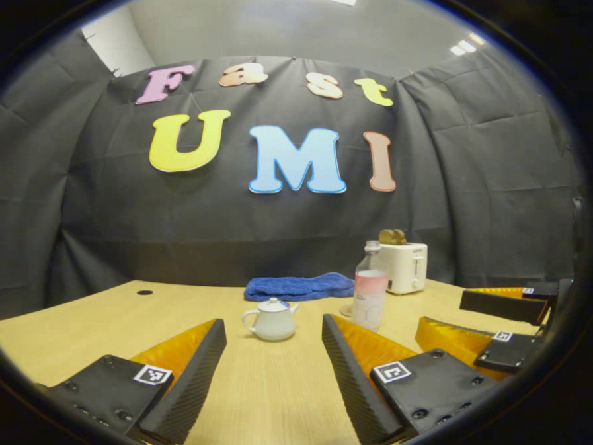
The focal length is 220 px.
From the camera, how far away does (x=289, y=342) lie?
1.132ft

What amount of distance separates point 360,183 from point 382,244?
30.9 cm

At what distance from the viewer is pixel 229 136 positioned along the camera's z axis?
0.776m

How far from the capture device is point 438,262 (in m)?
0.807

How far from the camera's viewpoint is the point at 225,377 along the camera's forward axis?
21.4cm

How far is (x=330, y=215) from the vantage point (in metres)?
0.814

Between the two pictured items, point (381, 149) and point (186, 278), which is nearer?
point (186, 278)

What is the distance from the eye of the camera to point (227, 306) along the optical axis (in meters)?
0.521

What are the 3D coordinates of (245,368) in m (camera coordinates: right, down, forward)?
(-0.071, 0.259, 0.247)

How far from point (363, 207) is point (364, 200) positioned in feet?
0.117

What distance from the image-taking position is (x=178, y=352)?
0.079 metres

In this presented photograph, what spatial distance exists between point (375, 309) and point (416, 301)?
0.268m

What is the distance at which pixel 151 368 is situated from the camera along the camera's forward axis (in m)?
0.053

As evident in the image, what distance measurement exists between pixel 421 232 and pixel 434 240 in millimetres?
81

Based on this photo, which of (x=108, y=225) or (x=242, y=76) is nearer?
(x=108, y=225)

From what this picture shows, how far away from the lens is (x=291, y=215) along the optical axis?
2.581ft

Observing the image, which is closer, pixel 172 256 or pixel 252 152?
pixel 172 256

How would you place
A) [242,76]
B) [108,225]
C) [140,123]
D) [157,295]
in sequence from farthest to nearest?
1. [242,76]
2. [140,123]
3. [108,225]
4. [157,295]

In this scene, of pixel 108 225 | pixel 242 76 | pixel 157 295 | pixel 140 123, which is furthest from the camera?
pixel 242 76

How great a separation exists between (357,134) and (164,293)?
1.074 metres

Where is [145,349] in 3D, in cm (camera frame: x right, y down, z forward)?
(-26.0, 25.8, 23.6)

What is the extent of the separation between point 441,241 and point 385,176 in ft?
1.427

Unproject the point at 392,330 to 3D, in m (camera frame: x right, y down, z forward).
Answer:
(0.214, 0.255, 0.363)
